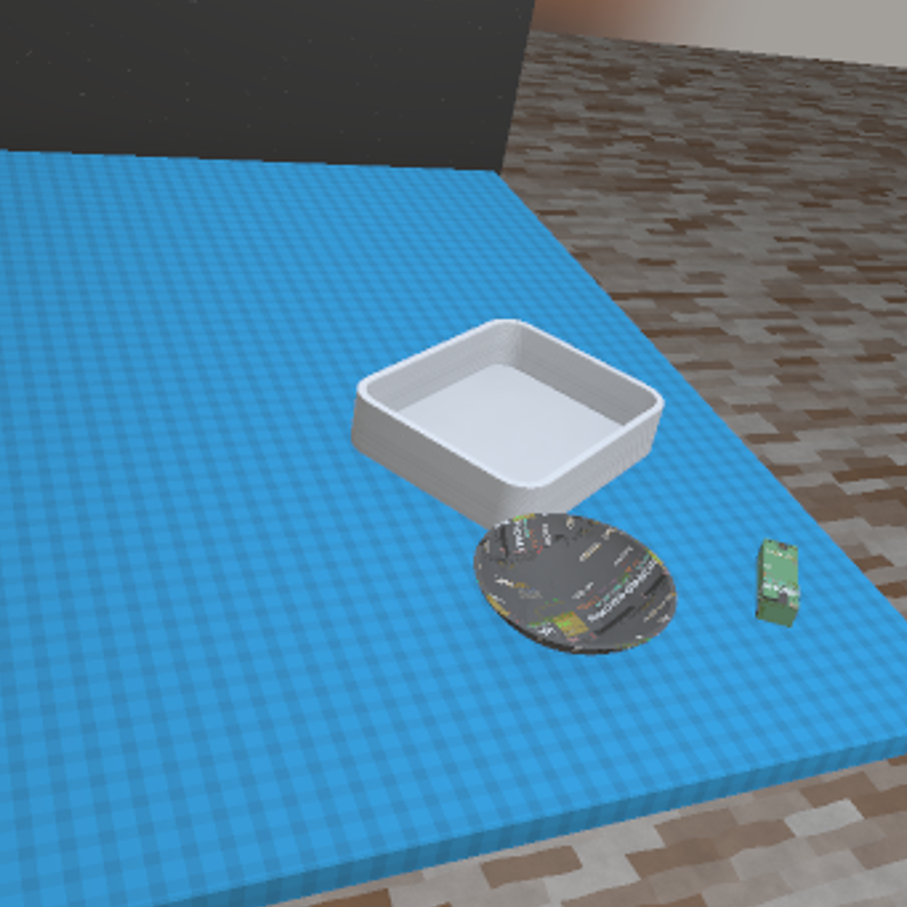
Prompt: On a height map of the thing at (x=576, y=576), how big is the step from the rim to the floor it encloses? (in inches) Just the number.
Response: 2

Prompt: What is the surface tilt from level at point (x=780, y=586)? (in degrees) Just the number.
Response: 1

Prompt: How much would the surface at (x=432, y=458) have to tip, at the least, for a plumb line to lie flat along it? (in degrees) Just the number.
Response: 1

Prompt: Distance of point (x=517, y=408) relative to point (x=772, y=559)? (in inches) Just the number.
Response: 13

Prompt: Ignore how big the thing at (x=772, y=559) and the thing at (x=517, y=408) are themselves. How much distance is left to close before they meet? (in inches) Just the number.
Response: 6

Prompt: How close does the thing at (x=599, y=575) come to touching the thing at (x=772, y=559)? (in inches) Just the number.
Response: 4

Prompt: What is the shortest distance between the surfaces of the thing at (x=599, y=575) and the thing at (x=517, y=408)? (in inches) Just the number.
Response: 1

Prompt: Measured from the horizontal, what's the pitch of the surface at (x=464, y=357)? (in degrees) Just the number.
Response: 89

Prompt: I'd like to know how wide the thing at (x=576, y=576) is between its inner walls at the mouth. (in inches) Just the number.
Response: 6

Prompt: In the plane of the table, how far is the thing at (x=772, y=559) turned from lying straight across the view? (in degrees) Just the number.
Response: 77

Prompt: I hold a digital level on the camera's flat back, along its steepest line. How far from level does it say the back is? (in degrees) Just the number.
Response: 57

